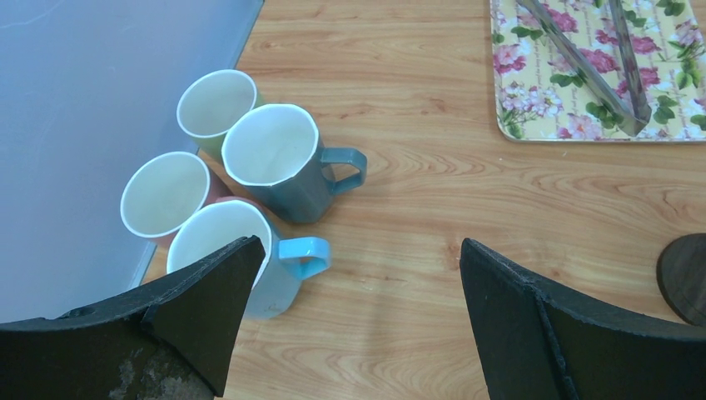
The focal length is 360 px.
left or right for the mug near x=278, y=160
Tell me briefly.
The mug near x=278, y=160 lies to the gripper's left.

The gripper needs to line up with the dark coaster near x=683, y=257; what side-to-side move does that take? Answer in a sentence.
Compared with the fingertips, the dark coaster near x=683, y=257 sits off to the side by 28.1 cm to the right.

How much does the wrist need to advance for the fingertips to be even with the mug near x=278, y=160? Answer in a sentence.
Along the tool axis, the mug near x=278, y=160 sits beyond the tool tip by 17.5 cm.

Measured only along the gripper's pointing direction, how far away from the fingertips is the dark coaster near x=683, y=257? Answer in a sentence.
The approach-axis offset between the TCP and the dark coaster near x=683, y=257 is 7.7 cm.

